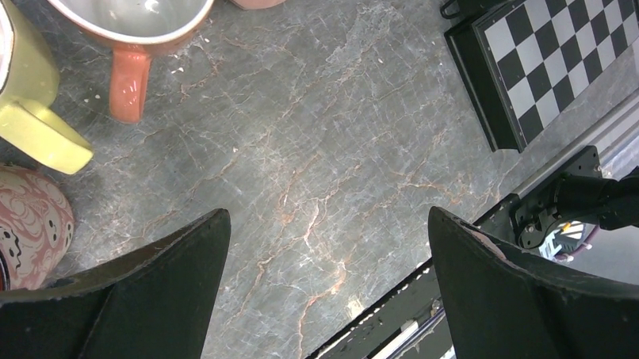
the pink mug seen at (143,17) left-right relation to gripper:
Left.
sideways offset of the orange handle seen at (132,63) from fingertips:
4.1 inches left.
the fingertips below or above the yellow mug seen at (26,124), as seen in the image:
Below.
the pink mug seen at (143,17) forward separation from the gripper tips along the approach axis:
6.5 inches.
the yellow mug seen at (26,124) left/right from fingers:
5.3 inches left.
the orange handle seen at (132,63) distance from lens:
7.2 inches.
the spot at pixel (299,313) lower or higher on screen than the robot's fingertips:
Lower.
